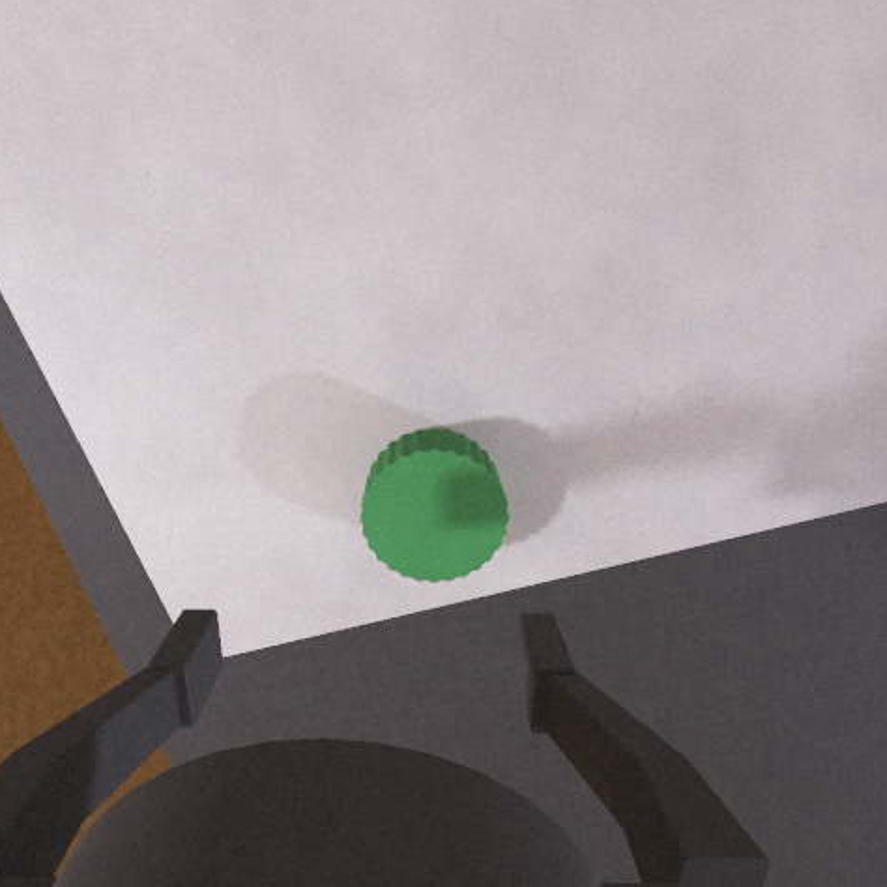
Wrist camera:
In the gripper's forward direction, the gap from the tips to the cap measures 60 mm.
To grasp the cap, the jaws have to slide right.
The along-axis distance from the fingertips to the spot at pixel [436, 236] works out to 81 mm.
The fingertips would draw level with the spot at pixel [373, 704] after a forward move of 87 mm.
